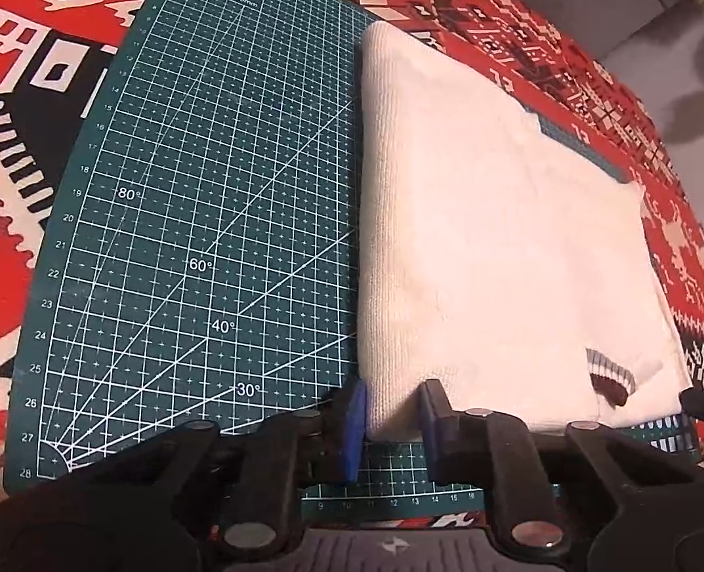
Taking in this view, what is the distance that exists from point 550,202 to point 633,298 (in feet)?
0.328

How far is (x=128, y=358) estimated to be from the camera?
136 millimetres

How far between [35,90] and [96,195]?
2.17 inches

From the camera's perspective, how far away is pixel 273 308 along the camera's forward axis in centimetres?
17.2

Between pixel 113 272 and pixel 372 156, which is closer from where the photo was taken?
pixel 113 272

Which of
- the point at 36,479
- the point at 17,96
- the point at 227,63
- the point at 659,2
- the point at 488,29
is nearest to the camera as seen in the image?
the point at 36,479

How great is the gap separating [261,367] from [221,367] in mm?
14

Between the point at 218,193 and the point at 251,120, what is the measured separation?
0.043 metres

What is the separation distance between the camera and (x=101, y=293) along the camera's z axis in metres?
0.139

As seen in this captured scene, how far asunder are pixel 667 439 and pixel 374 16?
1.207ft

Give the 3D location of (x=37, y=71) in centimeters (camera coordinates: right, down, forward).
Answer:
(-12.6, -8.3, 15.0)

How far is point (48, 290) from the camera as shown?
0.423ft

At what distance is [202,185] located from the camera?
0.572 ft

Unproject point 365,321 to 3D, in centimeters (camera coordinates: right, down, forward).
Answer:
(0.5, 1.3, 17.8)

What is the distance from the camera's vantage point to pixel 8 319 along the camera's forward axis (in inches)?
4.68

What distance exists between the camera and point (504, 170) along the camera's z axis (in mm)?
238

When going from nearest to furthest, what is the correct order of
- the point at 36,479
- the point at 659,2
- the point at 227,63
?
the point at 36,479
the point at 227,63
the point at 659,2

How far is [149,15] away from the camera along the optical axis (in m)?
0.189

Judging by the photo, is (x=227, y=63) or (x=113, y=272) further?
(x=227, y=63)

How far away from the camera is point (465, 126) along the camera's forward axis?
0.786ft

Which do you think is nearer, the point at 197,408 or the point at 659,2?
the point at 197,408

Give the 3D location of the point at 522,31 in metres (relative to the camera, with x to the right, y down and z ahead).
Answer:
(0.184, -0.283, 0.465)

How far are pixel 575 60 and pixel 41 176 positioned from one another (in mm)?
613
